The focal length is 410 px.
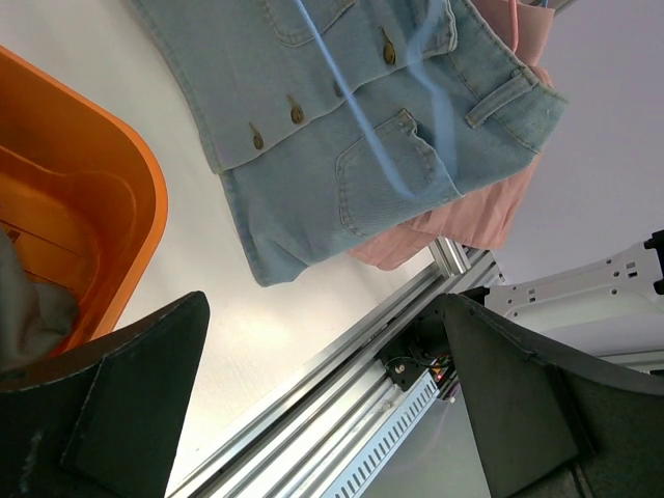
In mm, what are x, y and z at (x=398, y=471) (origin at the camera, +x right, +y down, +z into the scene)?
(88, 295, 542)

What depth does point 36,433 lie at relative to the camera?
0.063 m

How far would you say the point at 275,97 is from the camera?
426 mm

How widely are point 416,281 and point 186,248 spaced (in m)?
0.387

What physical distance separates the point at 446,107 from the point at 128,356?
0.286 meters

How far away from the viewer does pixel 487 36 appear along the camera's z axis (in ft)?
0.860

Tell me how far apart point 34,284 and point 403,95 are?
1.121 ft

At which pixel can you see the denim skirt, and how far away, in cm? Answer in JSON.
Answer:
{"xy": [281, 198], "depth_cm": 46.6}

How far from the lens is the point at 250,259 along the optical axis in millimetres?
499

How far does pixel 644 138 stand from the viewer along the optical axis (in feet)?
1.918

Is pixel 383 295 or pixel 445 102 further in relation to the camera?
pixel 383 295

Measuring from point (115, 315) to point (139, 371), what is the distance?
0.169m

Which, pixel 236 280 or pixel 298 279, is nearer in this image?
pixel 236 280

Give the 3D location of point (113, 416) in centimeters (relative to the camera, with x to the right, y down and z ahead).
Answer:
(-4.7, 3.5, 8.6)

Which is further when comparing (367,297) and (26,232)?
(367,297)

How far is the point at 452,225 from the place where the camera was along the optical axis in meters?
0.408

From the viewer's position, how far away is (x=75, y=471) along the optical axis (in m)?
0.073

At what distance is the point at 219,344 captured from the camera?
17.65 inches
